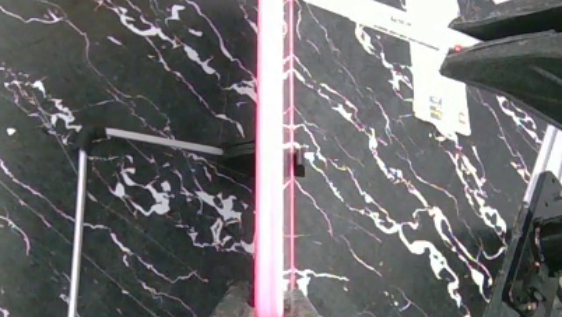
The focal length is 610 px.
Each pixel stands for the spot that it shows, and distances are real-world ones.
est. distance pixel (53, 224) to pixel (520, 212) ... 512 millimeters
est. distance pixel (348, 228) to pixel (34, 299) ... 260 millimeters
est. distance pixel (537, 300) to pixel (512, 164) ... 159 millimeters
pixel (34, 299) depth (from camera) ... 336 millimeters
shallower of pixel (520, 212) and pixel (111, 259) ... pixel (111, 259)
lens-to-pixel (53, 224) distance ... 358 millimeters
camera-to-pixel (512, 164) distance ... 691 millimeters
camera depth of pixel (537, 300) ... 621 millimeters
